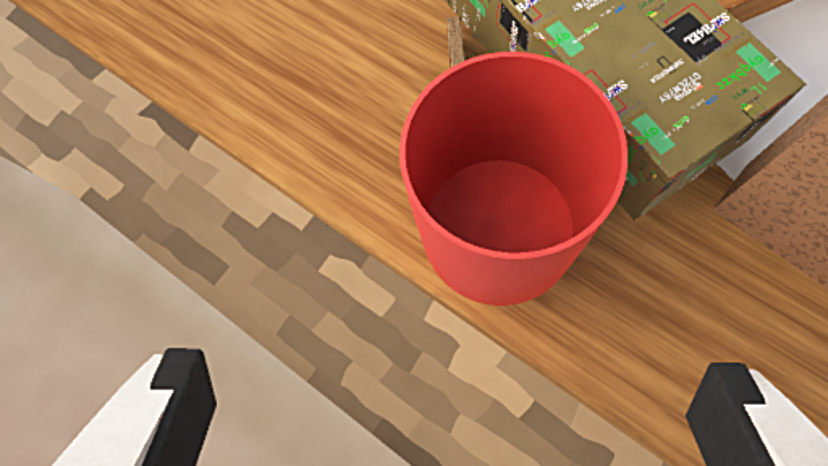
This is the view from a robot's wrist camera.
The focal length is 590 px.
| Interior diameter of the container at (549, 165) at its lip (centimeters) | 10 |
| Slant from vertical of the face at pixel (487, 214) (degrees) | 90 |
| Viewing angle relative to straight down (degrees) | 17 |
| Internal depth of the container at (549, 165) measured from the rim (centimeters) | 13 |
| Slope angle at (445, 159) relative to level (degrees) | 89 |
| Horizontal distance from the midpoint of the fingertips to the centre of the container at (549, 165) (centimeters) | 11 |
